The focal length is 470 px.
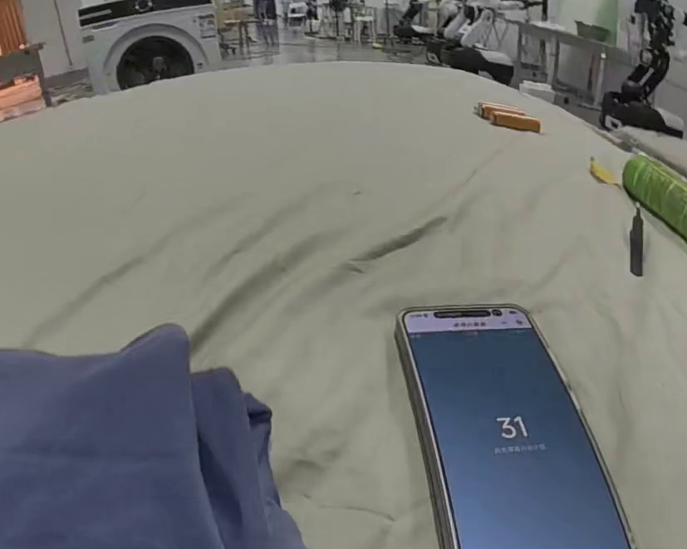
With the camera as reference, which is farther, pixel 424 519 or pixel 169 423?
pixel 169 423

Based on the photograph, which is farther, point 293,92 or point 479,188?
point 293,92

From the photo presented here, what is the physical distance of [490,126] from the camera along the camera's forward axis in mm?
634

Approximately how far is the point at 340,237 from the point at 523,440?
181mm

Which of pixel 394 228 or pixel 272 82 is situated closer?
pixel 394 228

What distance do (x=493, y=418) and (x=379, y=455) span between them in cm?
5.1

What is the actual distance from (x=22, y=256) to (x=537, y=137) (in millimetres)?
623

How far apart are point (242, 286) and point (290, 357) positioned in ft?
0.218

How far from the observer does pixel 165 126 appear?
0.587 metres

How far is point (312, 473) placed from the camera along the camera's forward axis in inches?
6.59

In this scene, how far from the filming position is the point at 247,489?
172 millimetres

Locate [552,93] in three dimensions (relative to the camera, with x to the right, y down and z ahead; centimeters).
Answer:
(197.8, -172.8, 408.1)

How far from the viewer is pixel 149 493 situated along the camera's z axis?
157mm

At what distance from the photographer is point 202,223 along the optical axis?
336 mm

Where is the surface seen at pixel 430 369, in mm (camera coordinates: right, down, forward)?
(40, 40, 209)

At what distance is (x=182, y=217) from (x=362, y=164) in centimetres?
17.9

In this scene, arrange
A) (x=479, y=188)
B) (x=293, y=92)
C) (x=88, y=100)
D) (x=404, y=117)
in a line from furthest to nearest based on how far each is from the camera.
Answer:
(x=88, y=100) → (x=293, y=92) → (x=404, y=117) → (x=479, y=188)

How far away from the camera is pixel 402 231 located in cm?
32.7

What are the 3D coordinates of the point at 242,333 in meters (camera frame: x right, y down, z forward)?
(-0.050, 0.029, 0.232)

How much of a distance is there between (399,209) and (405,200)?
0.019 metres

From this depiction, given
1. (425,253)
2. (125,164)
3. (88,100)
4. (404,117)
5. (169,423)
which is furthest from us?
(88,100)

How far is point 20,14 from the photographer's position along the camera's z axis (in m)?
5.053

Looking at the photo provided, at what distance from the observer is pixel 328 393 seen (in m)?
0.202
